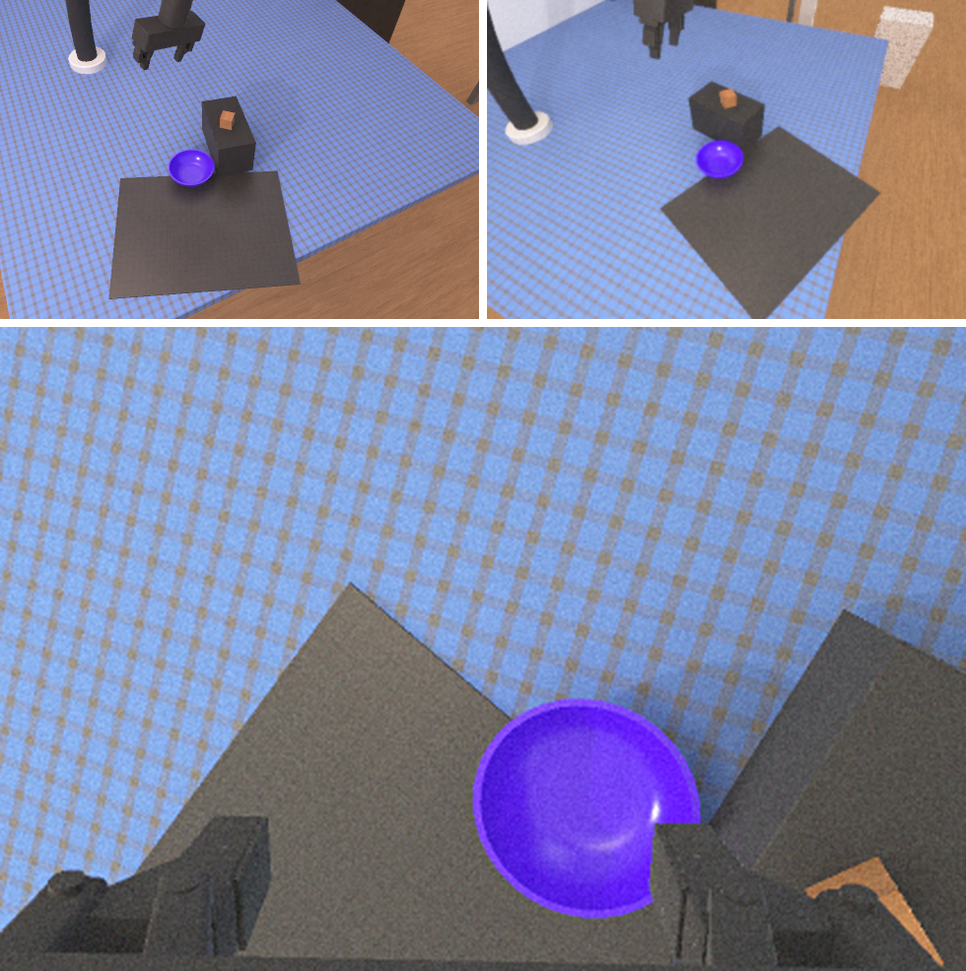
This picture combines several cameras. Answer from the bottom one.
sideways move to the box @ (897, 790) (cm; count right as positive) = +13
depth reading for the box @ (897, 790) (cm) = 26
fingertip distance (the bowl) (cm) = 25
